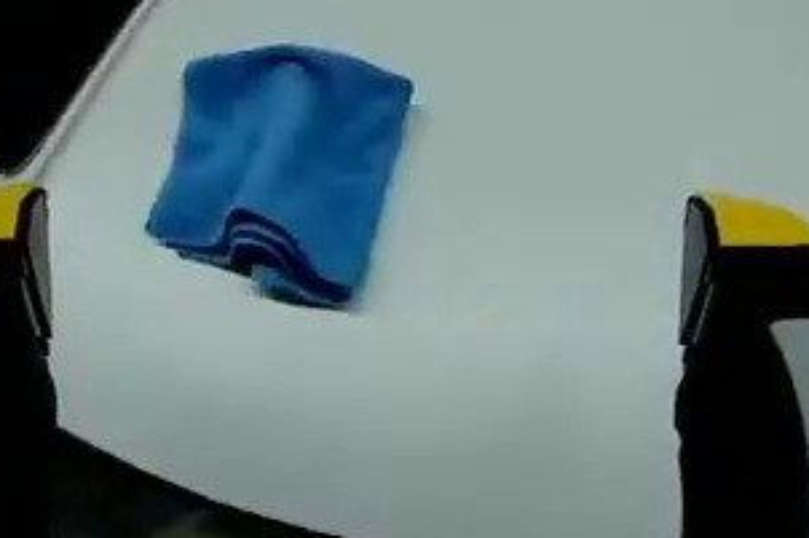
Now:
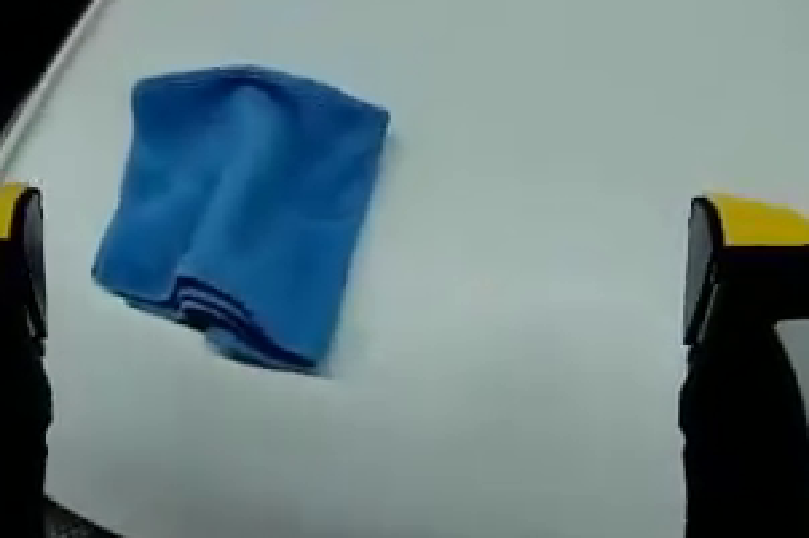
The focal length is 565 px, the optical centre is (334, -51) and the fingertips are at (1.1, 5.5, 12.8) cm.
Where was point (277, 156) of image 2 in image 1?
[313, 118]
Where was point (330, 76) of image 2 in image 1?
[360, 51]
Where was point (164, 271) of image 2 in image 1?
[213, 220]
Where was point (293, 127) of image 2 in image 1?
[326, 95]
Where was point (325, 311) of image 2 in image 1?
[358, 253]
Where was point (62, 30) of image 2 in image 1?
[114, 24]
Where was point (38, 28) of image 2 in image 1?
[90, 22]
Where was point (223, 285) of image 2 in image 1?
[274, 216]
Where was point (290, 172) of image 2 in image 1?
[325, 132]
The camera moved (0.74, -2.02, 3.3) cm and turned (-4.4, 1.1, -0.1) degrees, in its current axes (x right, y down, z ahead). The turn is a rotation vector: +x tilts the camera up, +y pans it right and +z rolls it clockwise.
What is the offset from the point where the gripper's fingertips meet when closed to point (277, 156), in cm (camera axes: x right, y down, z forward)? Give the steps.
Match in image 1: (313, 118)
Lens distortion: small
Without the rotation = (313, 118) rotated by (4.4, -1.1, 0.1) degrees = (302, 72)
Disparity in y = 72 - 156 = -84 px
Pixels from centre = 72 - (-51) = 123 px
Depth = (focal length * move down - pixels from centre * move ahead) / disparity = (565 * (-2.02) - 123 * 3.3) / (-84) = (-1141.3 - 405.9) / (-84) = -1547.2 / (-84) = 18.4 cm
Right of the camera ~ -2.0 cm
Down from the camera ~ 7.1 cm
Offset = (right, down, depth) - fingertips = (-2.0, 7.1, 18.4) - (1.1, 5.5, 12.8) = (-3.1, 1.6, 5.6) cm
If I closed now, would that point be between the fingertips? no
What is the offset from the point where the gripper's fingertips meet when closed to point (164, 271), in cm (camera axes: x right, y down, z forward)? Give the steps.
Match in image 1: (213, 220)
Lens distortion: too large to triangulate
Depth ~ 15.4 cm
Right of the camera ~ -5.4 cm
Down from the camera ~ 10.3 cm
Offset = (right, down, depth) - fingertips = (-5.4, 10.3, 15.4) - (1.1, 5.5, 12.8) = (-6.5, 4.8, 2.6) cm
If I closed now, would that point be between the fingertips? no
